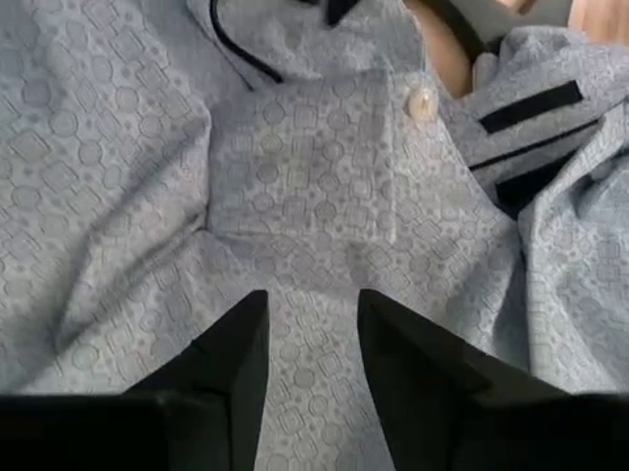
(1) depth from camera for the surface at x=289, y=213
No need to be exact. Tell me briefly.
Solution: 158 mm or so.
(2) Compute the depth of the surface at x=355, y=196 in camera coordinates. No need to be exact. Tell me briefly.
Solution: Roughly 156 mm.
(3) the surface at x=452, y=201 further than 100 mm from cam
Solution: yes
